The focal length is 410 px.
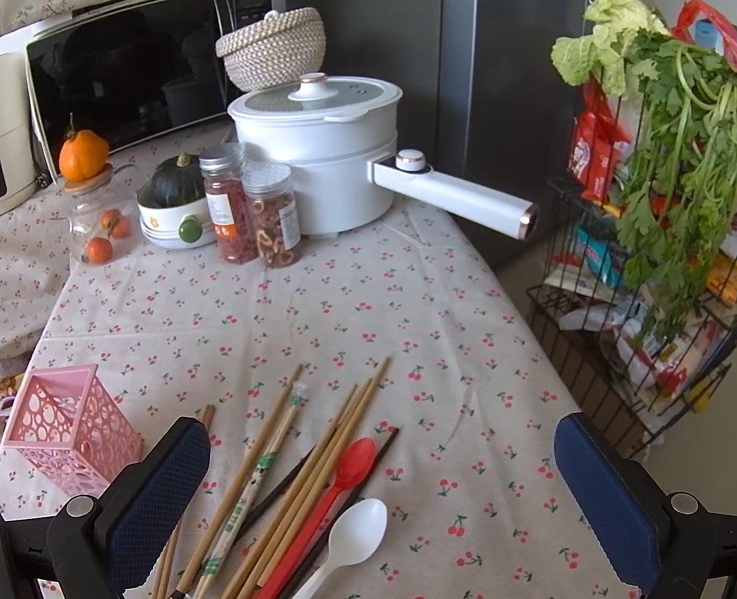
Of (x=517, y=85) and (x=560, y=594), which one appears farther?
(x=517, y=85)

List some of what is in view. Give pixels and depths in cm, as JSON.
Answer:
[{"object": "cherry-print tablecloth", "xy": [328, 309], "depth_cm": 45.4}, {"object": "bamboo chopsticks", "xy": [301, 486], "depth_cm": 29.2}, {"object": "white spoon", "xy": [350, 533], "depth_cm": 25.7}, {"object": "red spoon", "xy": [344, 474], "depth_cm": 29.9}]

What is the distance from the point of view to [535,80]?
2.241 ft

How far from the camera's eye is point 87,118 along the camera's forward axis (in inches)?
20.26

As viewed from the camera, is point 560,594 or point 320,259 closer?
point 560,594

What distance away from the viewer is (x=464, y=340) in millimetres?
411

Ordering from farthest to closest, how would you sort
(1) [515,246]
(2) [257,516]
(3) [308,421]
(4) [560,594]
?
(1) [515,246]
(3) [308,421]
(2) [257,516]
(4) [560,594]

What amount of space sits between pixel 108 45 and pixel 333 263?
1.724ft

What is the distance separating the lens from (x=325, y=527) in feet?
0.881

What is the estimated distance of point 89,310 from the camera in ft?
1.486

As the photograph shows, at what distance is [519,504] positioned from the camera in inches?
10.63

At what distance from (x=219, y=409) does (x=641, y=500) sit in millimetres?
360

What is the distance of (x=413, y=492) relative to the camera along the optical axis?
28.9 centimetres

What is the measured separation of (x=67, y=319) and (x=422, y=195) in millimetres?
490

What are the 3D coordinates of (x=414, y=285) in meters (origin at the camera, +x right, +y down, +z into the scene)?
(0.054, -0.017, 0.480)

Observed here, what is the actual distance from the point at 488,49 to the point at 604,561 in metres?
0.699

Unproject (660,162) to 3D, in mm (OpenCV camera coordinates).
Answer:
(222, -104, 241)

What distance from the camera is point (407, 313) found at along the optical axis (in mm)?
446
